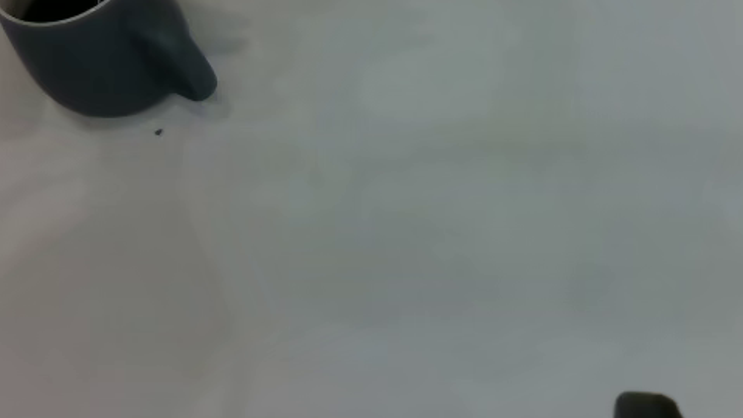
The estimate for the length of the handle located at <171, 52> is five centimetres.
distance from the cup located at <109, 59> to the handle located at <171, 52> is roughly three centimetres
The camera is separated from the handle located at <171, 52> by forty-eight centimetres.
